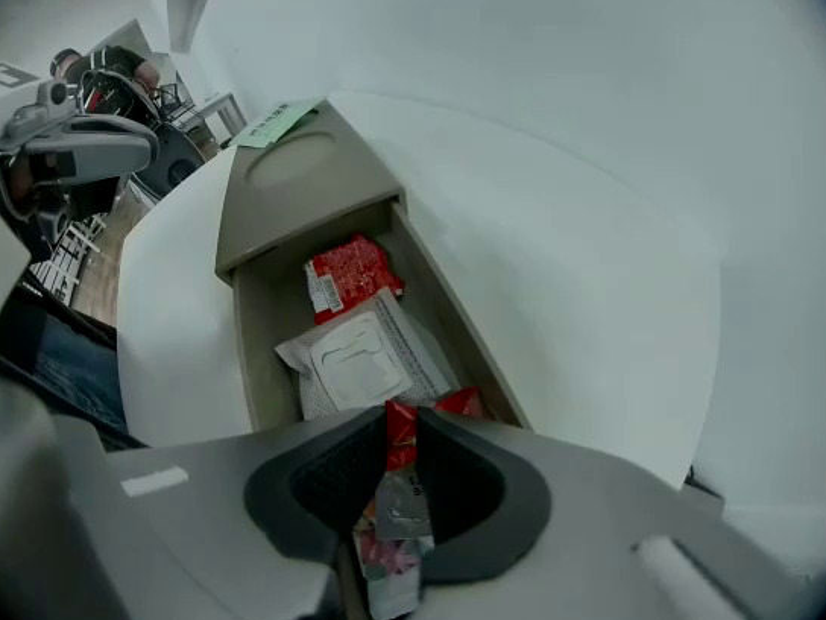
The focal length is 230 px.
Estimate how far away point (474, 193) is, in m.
0.208
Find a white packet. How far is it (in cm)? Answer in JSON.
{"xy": [357, 354], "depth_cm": 12.5}
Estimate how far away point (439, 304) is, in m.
0.121
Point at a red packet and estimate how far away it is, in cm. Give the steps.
Pixel: (349, 274)
Edges: (309, 290), (388, 260)
Apparent size = sqrt((388 - 309)^2 + (290 - 260)^2) = 85 px
True size: about 5.7 cm
Depth = focal length * true size / apparent size = 230 * 5.7 / 85 = 15.4 cm
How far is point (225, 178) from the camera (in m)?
0.296
